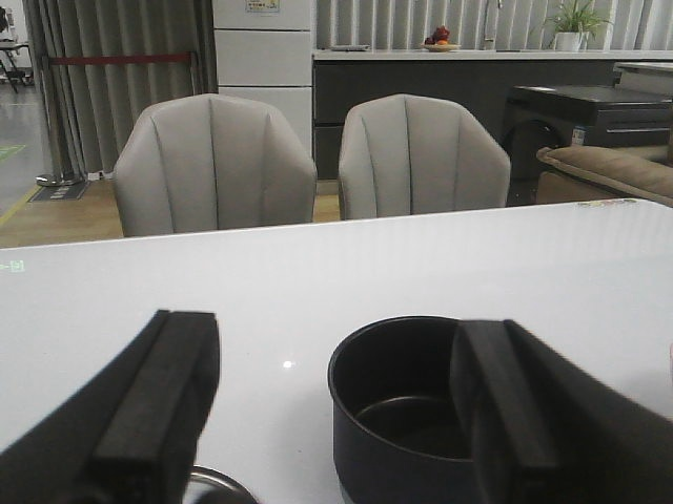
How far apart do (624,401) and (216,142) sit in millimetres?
1323

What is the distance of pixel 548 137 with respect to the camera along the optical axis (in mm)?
2142

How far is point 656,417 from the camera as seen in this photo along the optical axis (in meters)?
0.074

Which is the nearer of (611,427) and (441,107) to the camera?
(611,427)

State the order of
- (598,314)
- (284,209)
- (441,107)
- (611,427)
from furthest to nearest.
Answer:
(441,107) > (284,209) > (598,314) > (611,427)

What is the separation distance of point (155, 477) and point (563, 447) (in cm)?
6.1

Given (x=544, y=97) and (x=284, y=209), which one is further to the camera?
(x=544, y=97)

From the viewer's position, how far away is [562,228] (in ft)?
3.036

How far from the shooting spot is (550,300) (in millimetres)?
678

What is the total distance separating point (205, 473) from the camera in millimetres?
393

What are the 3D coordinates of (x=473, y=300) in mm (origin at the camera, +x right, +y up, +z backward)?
(178, -94, -676)

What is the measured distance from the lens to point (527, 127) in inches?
89.19

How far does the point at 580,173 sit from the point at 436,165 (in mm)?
623

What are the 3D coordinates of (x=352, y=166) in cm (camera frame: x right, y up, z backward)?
(3.9, 15.7, -129.4)

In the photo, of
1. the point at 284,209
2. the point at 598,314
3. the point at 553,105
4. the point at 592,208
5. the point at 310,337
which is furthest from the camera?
the point at 553,105

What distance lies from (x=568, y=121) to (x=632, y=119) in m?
0.219

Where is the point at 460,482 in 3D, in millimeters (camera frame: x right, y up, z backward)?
(74, -154, -314)

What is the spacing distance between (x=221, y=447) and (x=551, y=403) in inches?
15.81

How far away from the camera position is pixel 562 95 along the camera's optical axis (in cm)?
210.0

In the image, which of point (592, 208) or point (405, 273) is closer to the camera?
point (405, 273)

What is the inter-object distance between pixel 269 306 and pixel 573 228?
584mm

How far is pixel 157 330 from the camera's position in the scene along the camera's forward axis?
10.0cm

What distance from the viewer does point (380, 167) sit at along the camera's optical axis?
138.5 cm
